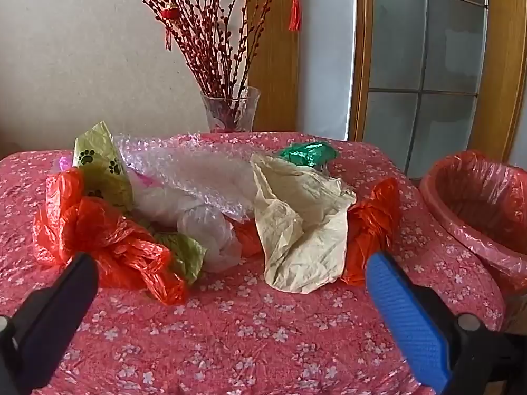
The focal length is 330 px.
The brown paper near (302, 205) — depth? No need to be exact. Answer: Maybe 0.33 m.
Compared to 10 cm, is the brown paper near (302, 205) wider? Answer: No.
